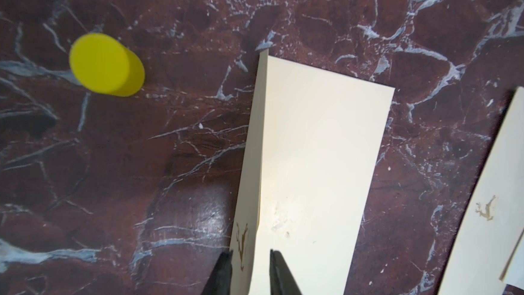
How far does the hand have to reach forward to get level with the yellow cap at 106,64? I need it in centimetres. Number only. 3.7
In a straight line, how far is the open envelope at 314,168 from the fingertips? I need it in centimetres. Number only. 8.4
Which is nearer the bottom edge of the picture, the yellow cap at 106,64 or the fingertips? the fingertips
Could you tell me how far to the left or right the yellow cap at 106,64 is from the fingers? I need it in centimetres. 6.7 to the left
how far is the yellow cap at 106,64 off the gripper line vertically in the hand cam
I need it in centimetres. 7.7 up
